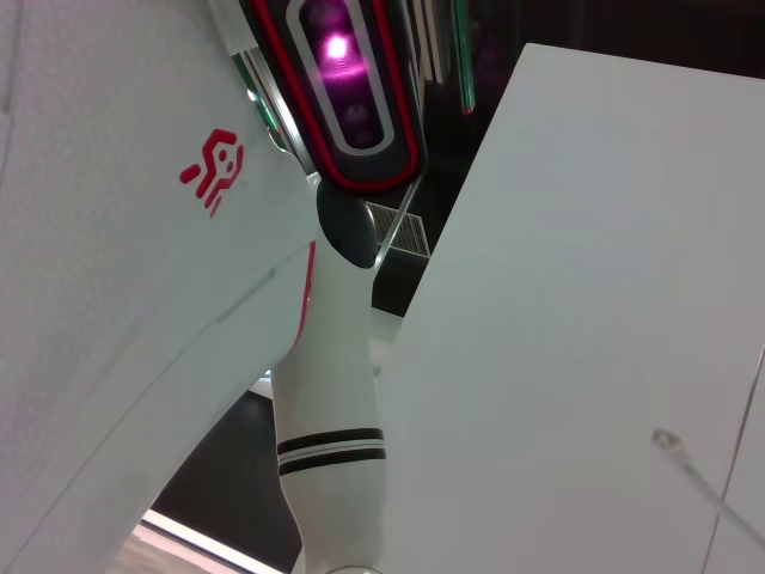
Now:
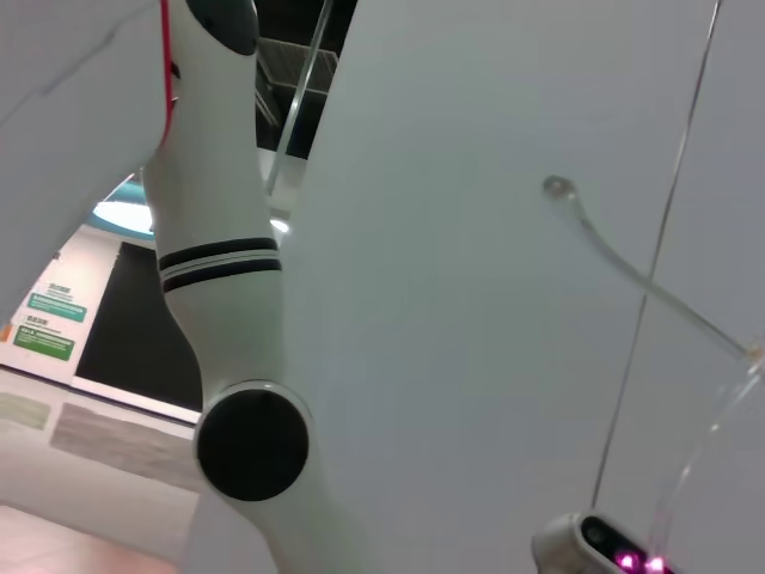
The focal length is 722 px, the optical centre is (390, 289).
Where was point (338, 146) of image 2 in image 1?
[429, 324]
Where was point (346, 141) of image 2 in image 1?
[436, 320]
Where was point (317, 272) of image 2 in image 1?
[401, 442]
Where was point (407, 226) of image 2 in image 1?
[490, 405]
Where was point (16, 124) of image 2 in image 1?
[200, 345]
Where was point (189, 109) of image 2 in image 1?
[319, 315]
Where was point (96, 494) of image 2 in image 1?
out of view
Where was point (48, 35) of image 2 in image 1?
[234, 277]
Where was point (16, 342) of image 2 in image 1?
hidden
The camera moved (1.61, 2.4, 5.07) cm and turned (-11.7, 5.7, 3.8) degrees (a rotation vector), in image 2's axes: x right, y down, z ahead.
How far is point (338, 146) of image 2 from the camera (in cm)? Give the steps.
In image 1: (429, 324)
Lens distortion: small
With the camera's turn undone = (429, 324) rotated by (11.7, -5.7, -3.8) degrees = (354, 175)
Shift in y = 175 − 146 = 29 px
Pixels from centre = 175 − 289 = -114 px
Depth = (focal length × move down − pixels from centre × move ahead) ÷ shift = (722 × 2.4 − (-114) × 5.07) ÷ 29 = (1732.8 − (-577.98)) ÷ 29 = 2310.78 ÷ 29 = 79.7 cm
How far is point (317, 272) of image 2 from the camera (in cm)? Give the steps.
In image 1: (401, 442)
Lens distortion: small
With the camera's turn undone = (401, 442) rotated by (11.7, -5.7, -3.8) degrees = (334, 294)
Shift in y = 294 − 272 = 22 px
Pixels from centre = 294 − 289 = 5 px
Depth = (focal length × move down − pixels from centre × move ahead) ÷ shift = (722 × 2.4 − 5 × 5.07) ÷ 22 = (1732.8 − 25.35) ÷ 22 = 1707.45 ÷ 22 = 77.6 cm
